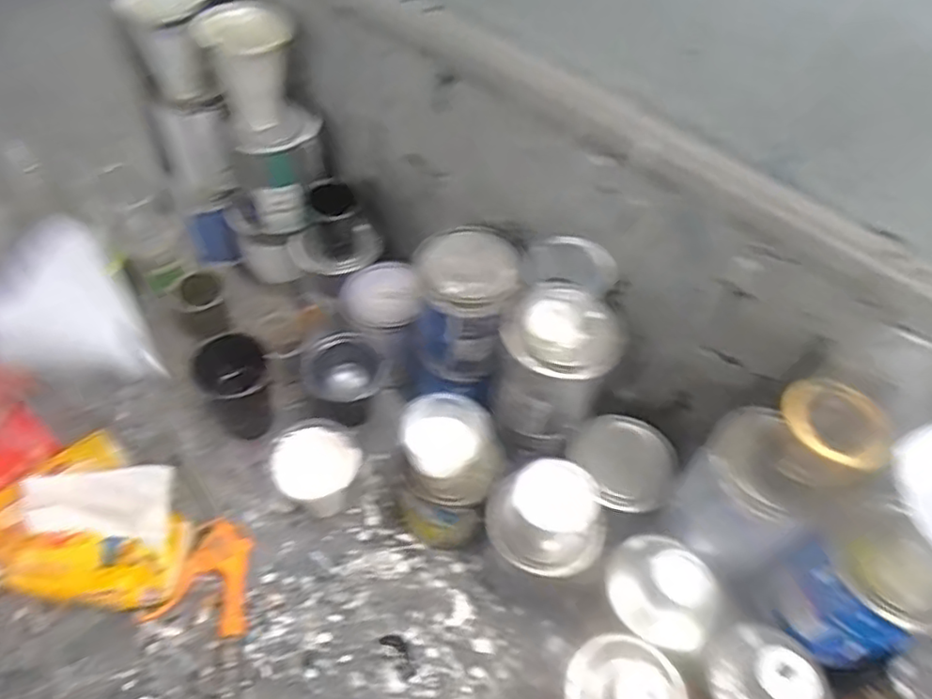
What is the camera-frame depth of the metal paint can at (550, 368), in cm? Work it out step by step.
Edges: (557, 281), (557, 453)
Physical size parallel to the image plane ~ 17.6 cm
Size in pixels = 453 - 281 = 172 px
Focal length ~ 660 px
Depth = focal length * physical size / size in pixels = 660 * 17.6 / 172 = 67.5 cm
